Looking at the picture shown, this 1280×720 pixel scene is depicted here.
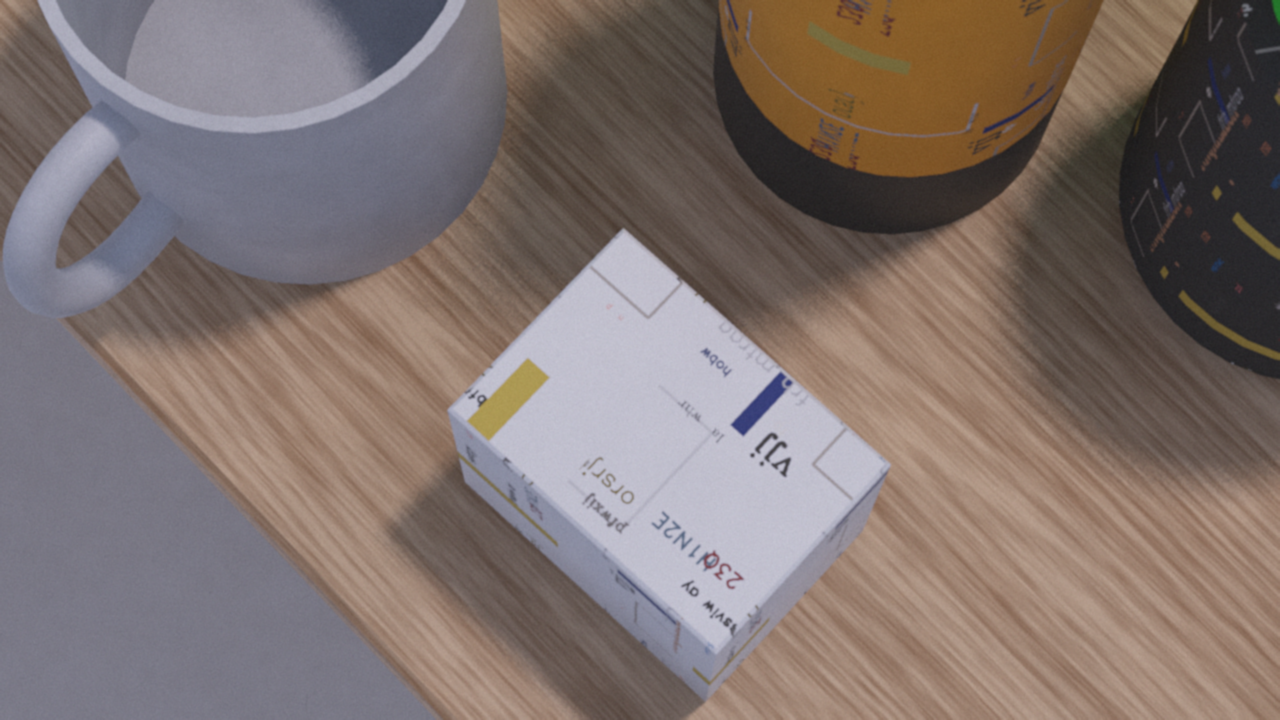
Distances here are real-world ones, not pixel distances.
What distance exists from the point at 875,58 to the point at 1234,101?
6.5 centimetres

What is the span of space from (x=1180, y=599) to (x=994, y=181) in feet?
0.317

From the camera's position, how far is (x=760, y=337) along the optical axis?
610 mm

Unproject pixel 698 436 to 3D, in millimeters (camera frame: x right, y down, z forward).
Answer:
(11, 15, 536)

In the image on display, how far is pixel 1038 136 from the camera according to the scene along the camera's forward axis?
59.8 cm

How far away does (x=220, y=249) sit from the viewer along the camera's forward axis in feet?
1.962

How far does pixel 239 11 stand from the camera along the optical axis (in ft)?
2.045

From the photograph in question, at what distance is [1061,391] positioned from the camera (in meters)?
0.607

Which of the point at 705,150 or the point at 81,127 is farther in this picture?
the point at 705,150

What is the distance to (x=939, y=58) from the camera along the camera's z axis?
1.678ft

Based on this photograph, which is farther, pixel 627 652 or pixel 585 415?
pixel 627 652

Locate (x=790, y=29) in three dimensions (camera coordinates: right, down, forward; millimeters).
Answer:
(28, -62, 528)

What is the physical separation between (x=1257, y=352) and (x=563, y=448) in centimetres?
15.4

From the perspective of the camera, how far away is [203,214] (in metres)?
0.575

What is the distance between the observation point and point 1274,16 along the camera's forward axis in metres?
0.487

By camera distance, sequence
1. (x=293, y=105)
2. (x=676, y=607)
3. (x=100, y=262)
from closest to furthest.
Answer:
(x=676, y=607) → (x=100, y=262) → (x=293, y=105)

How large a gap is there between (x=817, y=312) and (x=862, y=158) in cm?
5.2

